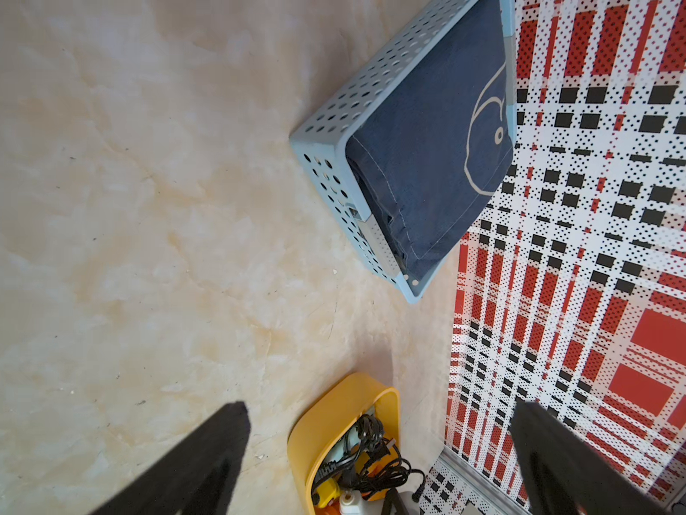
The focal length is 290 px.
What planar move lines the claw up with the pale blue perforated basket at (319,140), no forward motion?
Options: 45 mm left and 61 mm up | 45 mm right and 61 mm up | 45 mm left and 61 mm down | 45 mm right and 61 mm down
45 mm left and 61 mm up
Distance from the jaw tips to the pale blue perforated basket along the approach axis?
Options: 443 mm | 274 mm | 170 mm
170 mm
